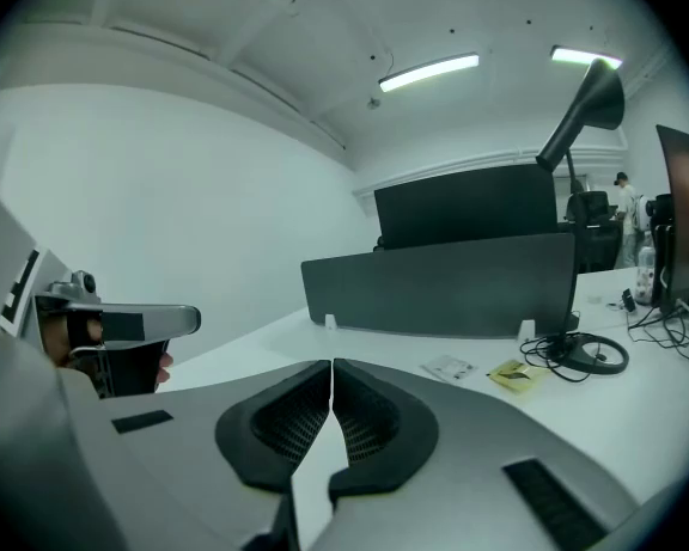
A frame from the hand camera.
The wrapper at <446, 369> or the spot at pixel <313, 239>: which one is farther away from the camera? The spot at pixel <313, 239>.
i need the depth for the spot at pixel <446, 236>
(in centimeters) About 54.0 centimeters.
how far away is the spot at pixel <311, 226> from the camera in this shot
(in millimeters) About 2087 millimeters.
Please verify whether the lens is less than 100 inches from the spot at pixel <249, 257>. Yes.
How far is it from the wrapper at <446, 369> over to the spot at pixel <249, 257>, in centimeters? About 147.2 centimeters.
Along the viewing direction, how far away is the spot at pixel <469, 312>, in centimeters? About 40.8 centimeters.
